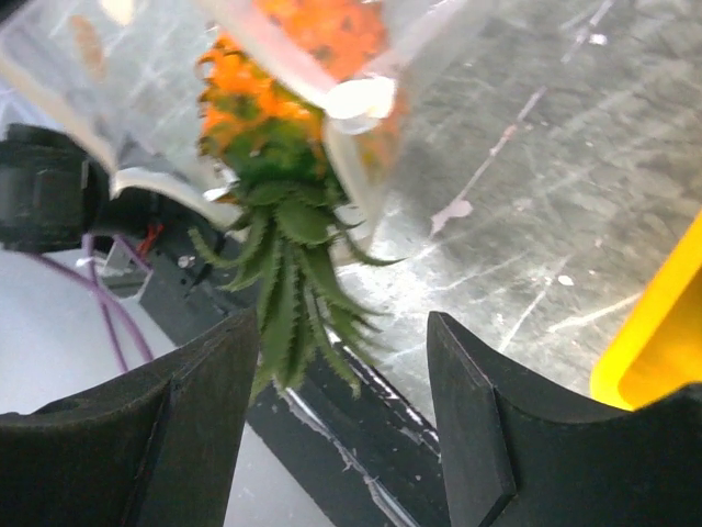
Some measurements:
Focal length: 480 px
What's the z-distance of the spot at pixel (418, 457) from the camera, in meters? 0.333 meters
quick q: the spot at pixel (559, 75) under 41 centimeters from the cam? yes
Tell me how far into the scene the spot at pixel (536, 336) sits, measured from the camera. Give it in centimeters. 29.5 centimeters
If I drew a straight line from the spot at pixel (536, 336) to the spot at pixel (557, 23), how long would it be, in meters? 0.191 meters
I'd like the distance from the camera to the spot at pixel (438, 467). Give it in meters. 0.327 meters
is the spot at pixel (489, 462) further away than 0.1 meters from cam no
